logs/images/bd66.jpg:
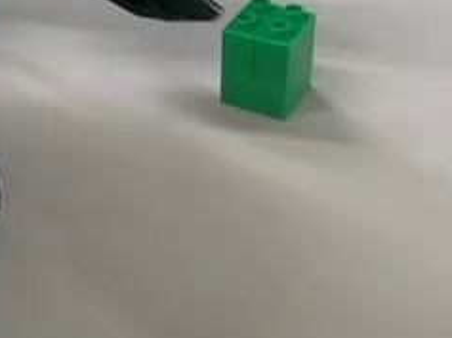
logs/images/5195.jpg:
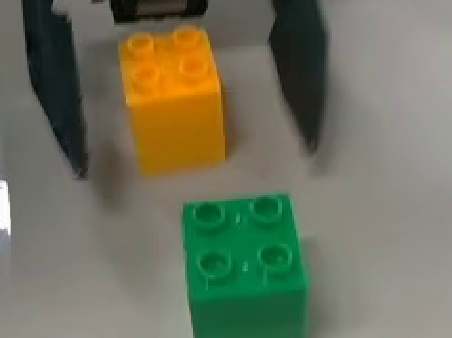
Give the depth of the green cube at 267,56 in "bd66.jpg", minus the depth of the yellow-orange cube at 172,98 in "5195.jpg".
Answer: 0.058 m
